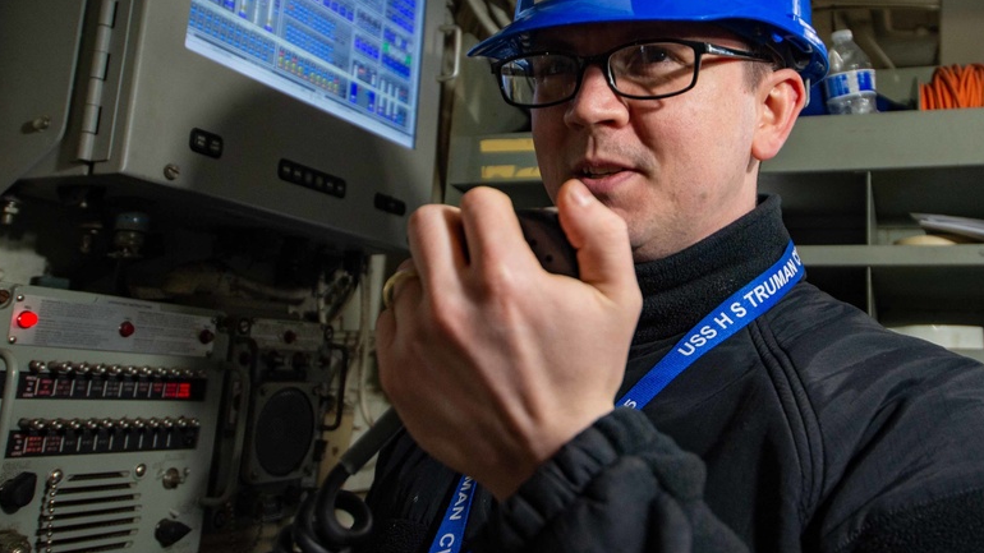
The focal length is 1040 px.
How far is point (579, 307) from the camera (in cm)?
43.8
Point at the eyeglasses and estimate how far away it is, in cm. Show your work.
Position in the image: (617, 70)
Opposite edges: (497, 81), (766, 55)
Apparent size = √((766 − 497)² + (81 − 55)²) = 270 px
Physical size ≈ 17.7 cm
Distance from the camera = focal length × physical size ÷ apparent size = 1040 × 17.7 ÷ 270 = 68.2 cm
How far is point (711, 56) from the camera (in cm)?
68.5
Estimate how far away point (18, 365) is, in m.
0.743
